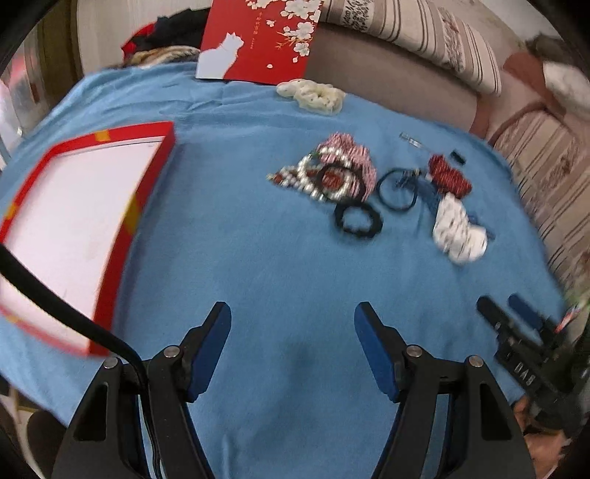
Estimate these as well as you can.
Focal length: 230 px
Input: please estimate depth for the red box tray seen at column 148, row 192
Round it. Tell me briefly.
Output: Maybe 19 centimeters.
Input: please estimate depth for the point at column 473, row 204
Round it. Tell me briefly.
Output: Maybe 30 centimeters.
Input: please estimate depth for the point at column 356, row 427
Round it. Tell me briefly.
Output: Maybe 13 centimeters.
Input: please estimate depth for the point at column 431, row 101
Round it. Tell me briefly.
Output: Maybe 44 centimeters.
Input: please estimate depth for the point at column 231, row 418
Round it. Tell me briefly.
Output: Maybe 12 centimeters.
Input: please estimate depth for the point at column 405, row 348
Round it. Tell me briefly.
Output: Maybe 7 centimeters.
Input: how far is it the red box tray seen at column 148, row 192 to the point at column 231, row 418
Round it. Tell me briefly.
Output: About 21 centimeters, straight-line.
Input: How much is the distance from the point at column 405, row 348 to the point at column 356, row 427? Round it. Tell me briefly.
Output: Roughly 11 centimeters.
